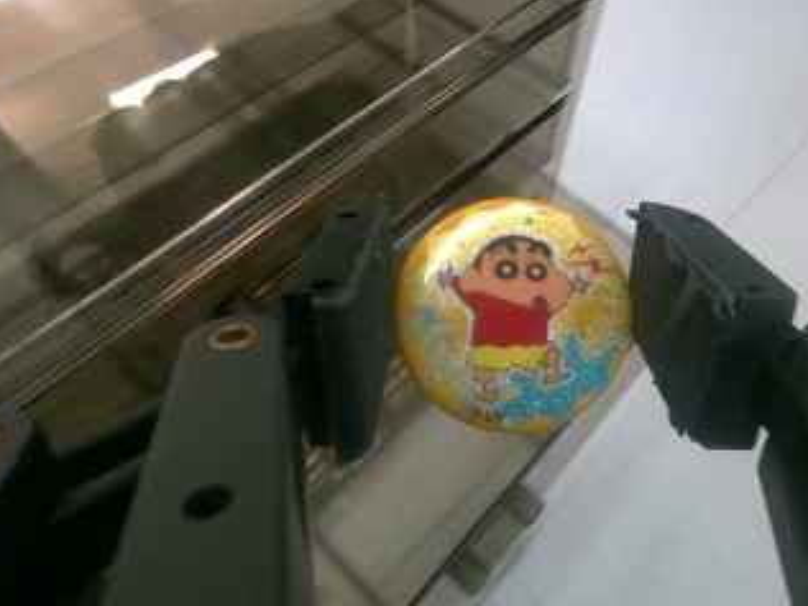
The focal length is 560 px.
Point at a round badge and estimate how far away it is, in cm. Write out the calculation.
Location: (510, 292)
Edges: (397, 314), (630, 314)
Span in pixels = 630 - 397 = 233 px
True span ≈ 3.9 cm
Distance from the camera = focal length · true span / span in pixels = 560 · 3.9 / 233 = 9.4 cm
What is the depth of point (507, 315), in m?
0.09
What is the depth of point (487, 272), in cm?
9.3
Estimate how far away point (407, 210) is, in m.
0.15
